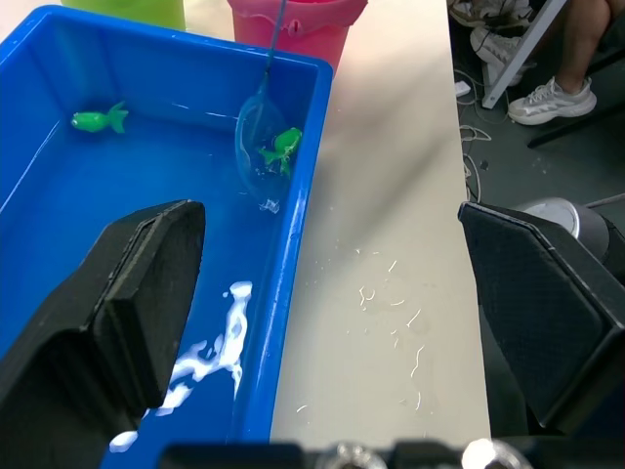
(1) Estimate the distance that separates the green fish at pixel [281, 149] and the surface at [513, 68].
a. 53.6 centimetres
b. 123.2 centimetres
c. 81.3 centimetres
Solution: b.
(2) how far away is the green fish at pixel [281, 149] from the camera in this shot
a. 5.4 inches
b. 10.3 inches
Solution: b.
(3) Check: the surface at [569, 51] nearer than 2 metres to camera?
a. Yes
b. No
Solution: a.
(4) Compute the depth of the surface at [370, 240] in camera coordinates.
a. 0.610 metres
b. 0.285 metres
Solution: b.
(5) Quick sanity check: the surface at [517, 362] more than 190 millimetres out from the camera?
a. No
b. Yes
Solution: a.
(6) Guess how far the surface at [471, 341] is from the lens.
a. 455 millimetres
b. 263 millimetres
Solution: b.
